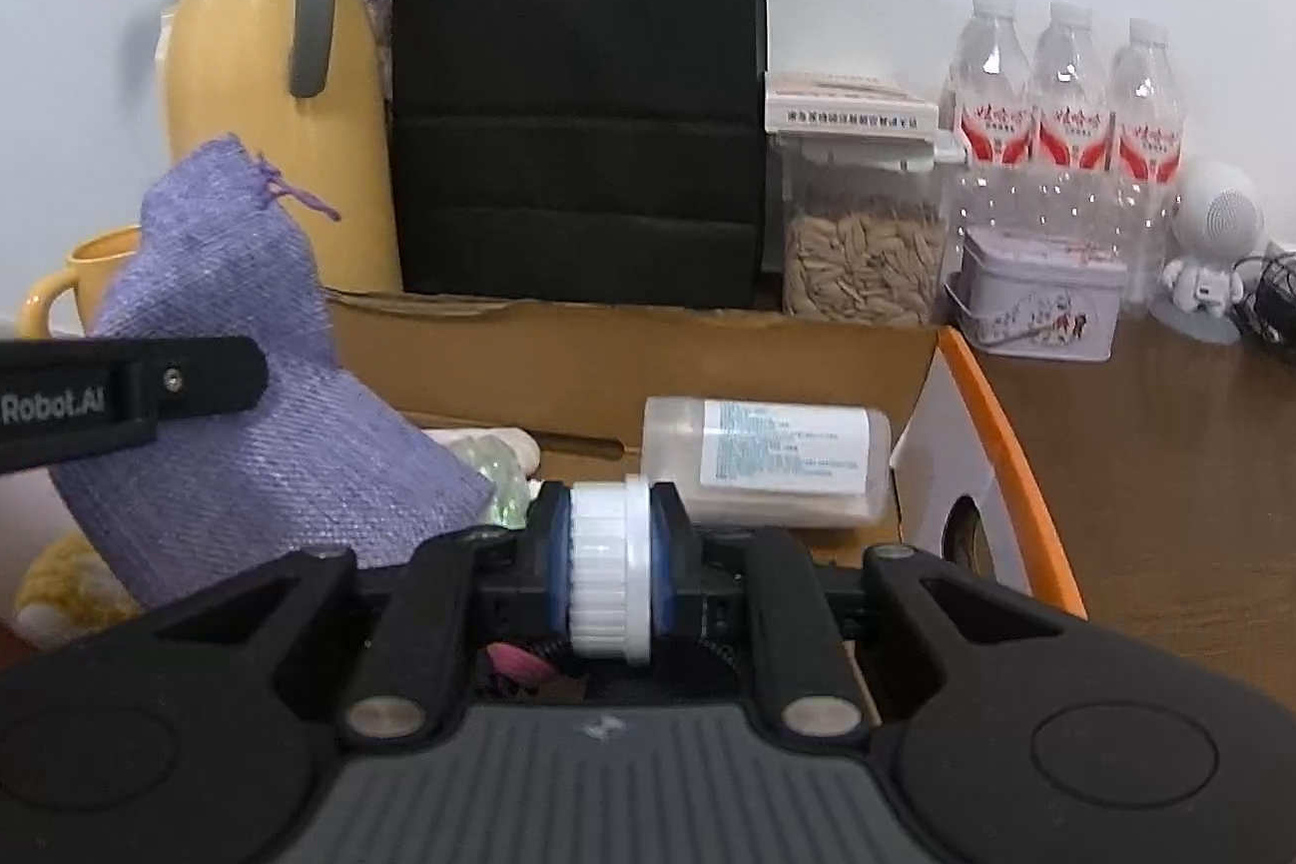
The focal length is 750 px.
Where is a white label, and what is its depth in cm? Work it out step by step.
Pixel: (766, 449)
Opposite edges: (783, 490), (787, 404)
Size in pixels = sqrt((787 - 783)^2 + (490 - 404)^2) = 86 px
Physical size ≈ 2.8 cm
Distance = focal length * physical size / size in pixels = 750 * 2.8 / 86 = 24.4 cm
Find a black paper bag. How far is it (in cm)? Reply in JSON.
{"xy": [579, 53], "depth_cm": 45.2}
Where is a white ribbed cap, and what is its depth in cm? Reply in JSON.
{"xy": [605, 566], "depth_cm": 10.5}
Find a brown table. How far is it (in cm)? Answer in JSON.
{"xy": [1205, 501], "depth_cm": 26.1}
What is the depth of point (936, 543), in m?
0.23
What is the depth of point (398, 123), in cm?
50.2
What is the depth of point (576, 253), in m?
0.49
